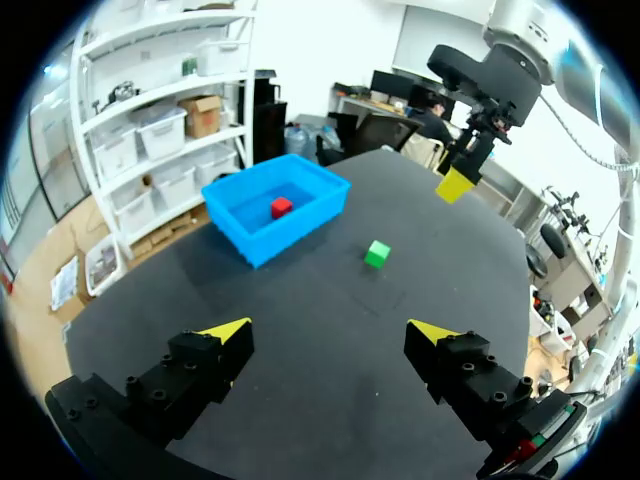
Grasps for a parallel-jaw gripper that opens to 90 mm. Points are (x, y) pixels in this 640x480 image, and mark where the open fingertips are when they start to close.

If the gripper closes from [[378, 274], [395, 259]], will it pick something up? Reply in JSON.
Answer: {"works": false, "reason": "slips"}

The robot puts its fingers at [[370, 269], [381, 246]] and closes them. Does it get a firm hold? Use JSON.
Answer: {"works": true}

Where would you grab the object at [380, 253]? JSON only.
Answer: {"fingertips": [[362, 250], [389, 264]]}

